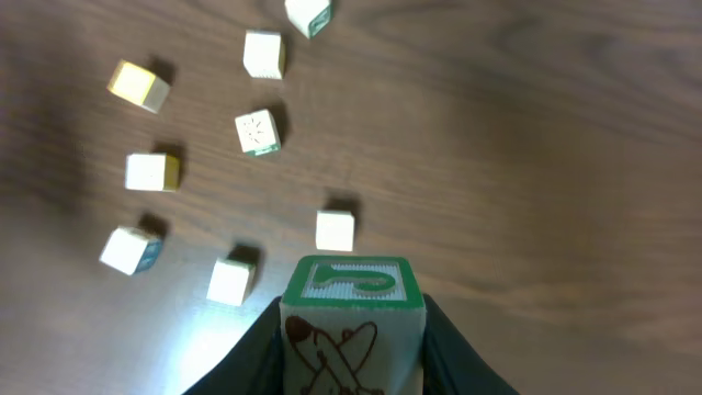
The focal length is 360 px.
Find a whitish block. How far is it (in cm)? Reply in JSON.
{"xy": [352, 303], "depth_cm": 7.6}
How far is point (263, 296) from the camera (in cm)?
33.3
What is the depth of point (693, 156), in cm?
34.7
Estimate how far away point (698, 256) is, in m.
0.344
